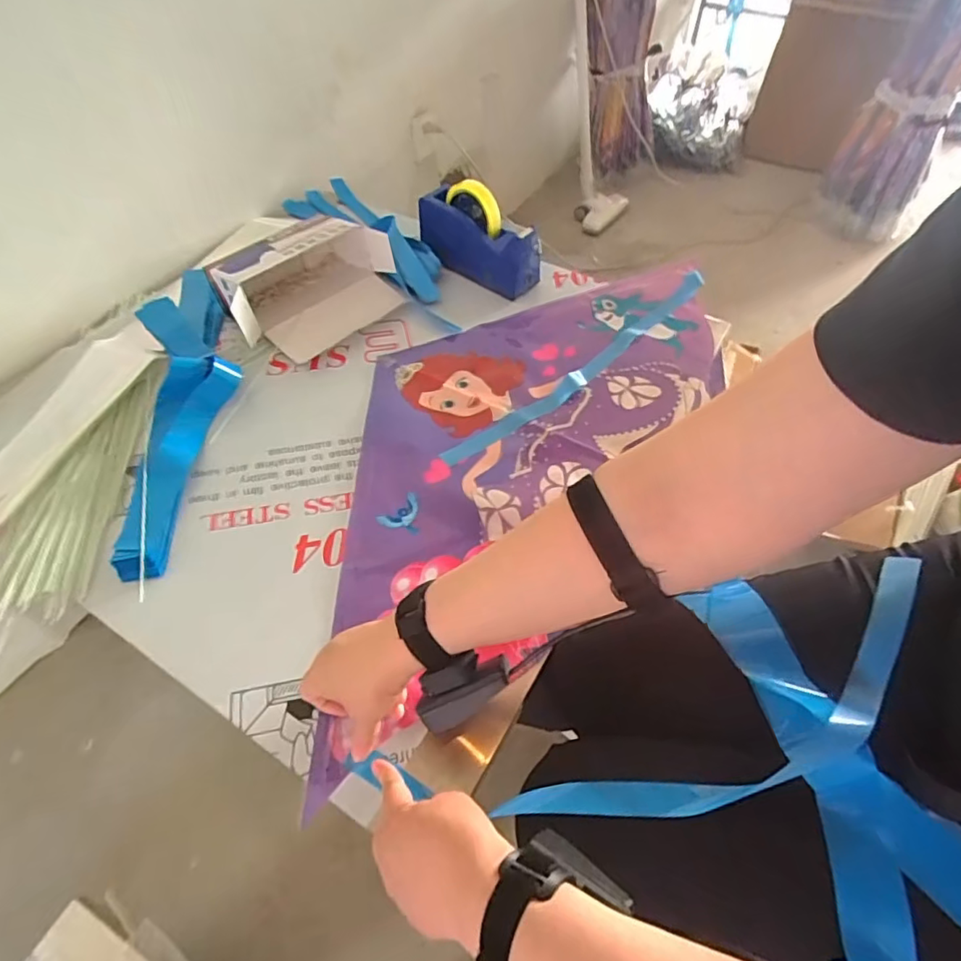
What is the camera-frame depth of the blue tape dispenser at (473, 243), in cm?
86.0
